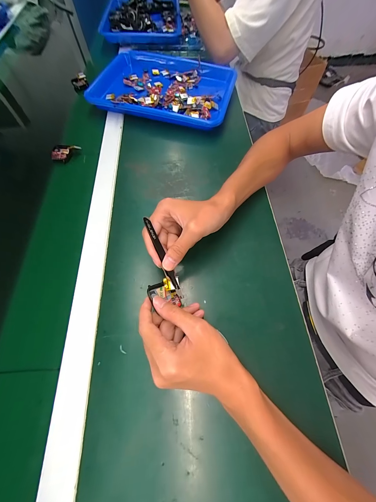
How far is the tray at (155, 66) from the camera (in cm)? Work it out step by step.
Opposite edges: (96, 77), (229, 104)
Actual size ≈ 35.8 cm
Size in pixels = √((229 - 96)² + (104 - 77)²) = 136 px
Focal length ≈ 200 px
Distance from the camera = focal length · actual size / size in pixels = 200 · 35.8 / 136 = 52.6 cm
